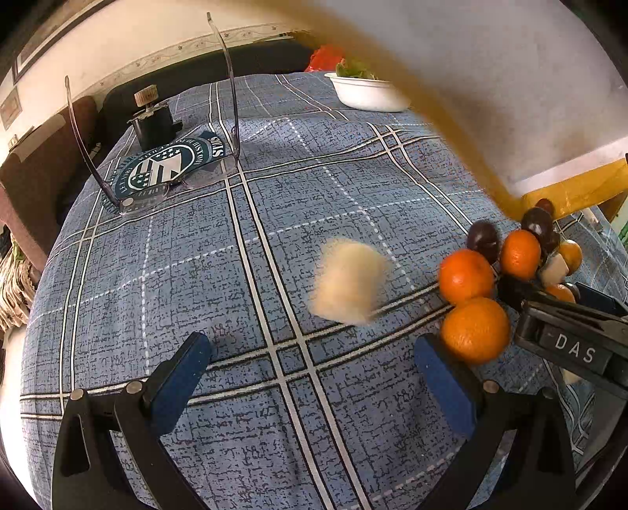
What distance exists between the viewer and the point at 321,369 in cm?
10.6

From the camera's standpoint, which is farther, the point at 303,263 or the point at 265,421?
the point at 303,263

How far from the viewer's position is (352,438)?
0.281 ft

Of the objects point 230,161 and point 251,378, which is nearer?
point 251,378

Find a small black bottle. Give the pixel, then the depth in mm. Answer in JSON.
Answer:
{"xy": [153, 122], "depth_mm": 229}

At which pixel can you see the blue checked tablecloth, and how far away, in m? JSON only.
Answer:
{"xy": [196, 275], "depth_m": 0.135}

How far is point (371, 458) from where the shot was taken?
0.259 feet

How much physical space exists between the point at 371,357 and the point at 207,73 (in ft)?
4.983

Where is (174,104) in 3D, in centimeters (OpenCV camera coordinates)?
(-28.6, -32.9, 35.6)

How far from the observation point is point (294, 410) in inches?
3.71

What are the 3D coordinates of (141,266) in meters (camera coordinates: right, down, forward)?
(-0.120, 0.002, 0.138)

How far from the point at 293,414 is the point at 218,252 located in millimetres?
106

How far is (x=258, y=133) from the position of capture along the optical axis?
236mm

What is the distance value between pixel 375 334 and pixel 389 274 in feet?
0.127

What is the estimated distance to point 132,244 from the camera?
150 mm

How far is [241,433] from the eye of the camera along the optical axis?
86 millimetres

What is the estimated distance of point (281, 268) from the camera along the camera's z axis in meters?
0.139

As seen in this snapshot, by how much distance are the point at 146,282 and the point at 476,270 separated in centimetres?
19.7

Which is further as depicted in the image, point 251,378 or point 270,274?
point 270,274
